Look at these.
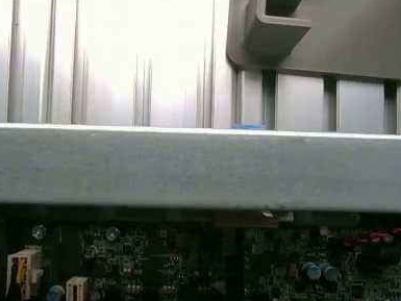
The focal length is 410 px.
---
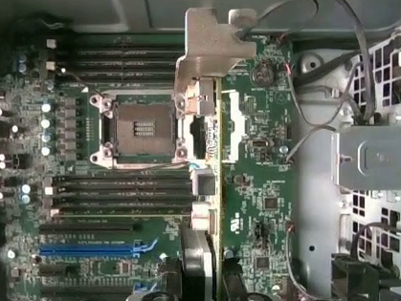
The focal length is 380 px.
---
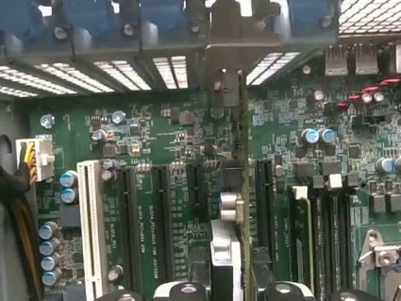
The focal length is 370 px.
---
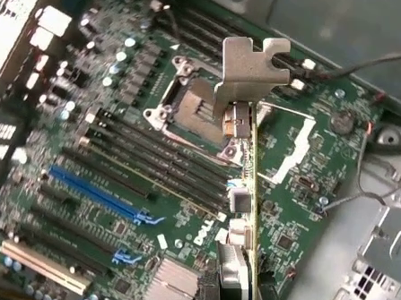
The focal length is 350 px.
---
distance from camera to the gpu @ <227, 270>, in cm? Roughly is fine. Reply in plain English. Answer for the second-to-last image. Somewhere near 14 cm.
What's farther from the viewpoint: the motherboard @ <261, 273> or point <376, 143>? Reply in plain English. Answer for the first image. The motherboard @ <261, 273> lies farther out.
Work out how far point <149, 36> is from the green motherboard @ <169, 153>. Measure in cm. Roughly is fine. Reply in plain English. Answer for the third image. Around 12 cm.
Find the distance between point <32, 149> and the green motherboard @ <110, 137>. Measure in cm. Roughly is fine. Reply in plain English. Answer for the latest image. Roughly 7 cm in a straight line.
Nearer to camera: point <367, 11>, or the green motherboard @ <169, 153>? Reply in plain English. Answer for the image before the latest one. Point <367, 11> is closest.
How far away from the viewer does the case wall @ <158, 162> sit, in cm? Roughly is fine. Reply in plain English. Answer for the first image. 8 cm.
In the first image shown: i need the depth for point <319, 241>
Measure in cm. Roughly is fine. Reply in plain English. The depth is 24 cm.
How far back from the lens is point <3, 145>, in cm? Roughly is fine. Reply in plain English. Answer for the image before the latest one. 21 cm or so.
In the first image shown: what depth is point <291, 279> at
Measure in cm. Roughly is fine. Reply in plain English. Roughly 23 cm from the viewpoint.
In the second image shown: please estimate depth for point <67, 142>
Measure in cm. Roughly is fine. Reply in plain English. Estimated at 35 cm.
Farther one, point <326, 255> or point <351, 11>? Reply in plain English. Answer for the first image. Point <351, 11> is more distant.
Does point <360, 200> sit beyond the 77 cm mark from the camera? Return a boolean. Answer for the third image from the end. false
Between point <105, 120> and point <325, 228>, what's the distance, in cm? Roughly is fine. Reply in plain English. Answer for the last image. Roughly 23 cm in a straight line.
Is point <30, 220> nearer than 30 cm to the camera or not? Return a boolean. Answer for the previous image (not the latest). true
